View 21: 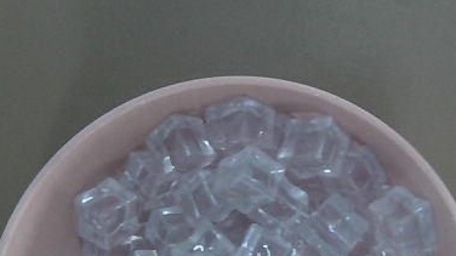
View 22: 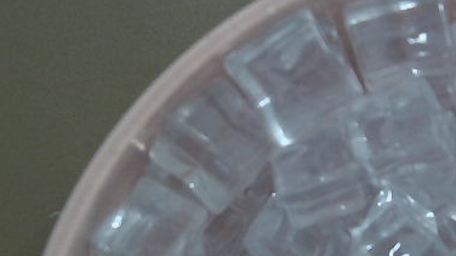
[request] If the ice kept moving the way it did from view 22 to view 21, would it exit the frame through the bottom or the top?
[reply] the bottom
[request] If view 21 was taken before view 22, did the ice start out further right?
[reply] no
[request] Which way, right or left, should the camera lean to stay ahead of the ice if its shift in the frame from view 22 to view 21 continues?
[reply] left
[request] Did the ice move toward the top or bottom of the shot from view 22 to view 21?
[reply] bottom
